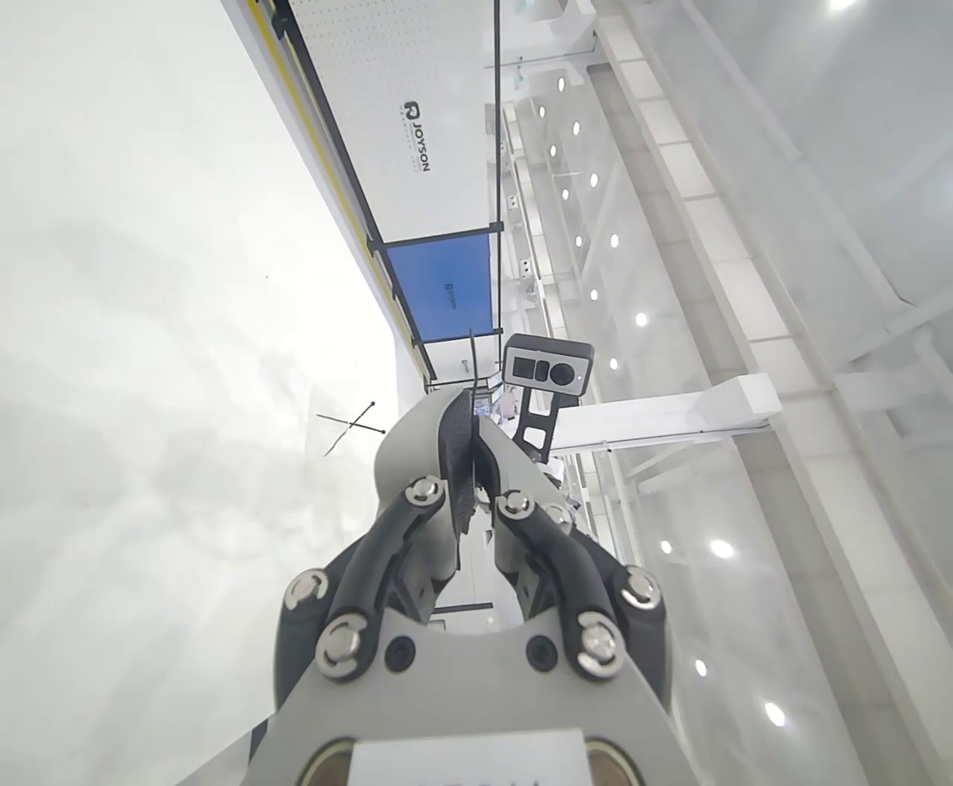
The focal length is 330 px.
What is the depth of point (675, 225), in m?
4.000
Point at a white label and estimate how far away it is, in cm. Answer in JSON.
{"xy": [524, 757], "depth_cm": 4.5}
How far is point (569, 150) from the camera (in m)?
5.055
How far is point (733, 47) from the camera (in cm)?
316.7
